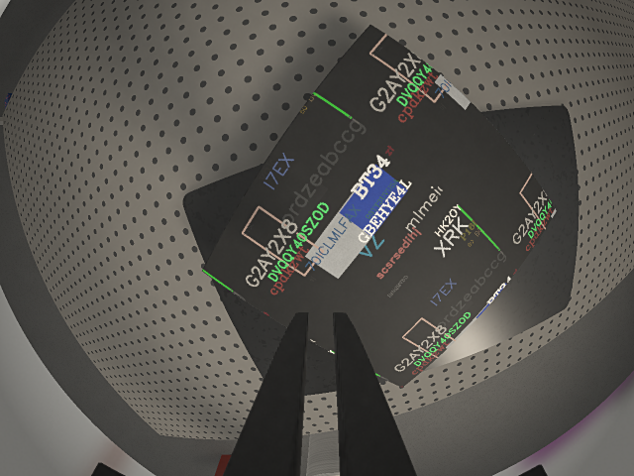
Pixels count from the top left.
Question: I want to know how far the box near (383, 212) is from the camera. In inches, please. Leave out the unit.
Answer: 5.2

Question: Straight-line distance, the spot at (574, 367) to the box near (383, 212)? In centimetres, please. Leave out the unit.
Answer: 281.4

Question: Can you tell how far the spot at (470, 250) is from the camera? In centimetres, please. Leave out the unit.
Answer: 13.5

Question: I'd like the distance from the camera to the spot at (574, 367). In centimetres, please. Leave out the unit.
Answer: 125.5

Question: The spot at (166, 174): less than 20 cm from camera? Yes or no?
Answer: Yes.

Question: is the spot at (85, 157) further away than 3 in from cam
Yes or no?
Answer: Yes.

